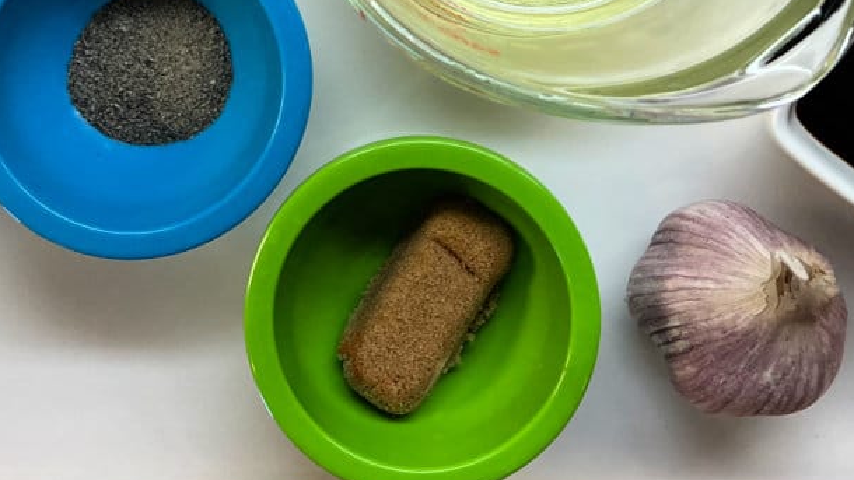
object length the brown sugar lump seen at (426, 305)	48 mm
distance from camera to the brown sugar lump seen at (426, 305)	383 mm
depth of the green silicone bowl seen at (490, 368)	393 mm
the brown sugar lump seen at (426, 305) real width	24 mm
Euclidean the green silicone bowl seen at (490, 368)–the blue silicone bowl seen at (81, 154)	101 mm
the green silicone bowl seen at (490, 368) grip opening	76 mm
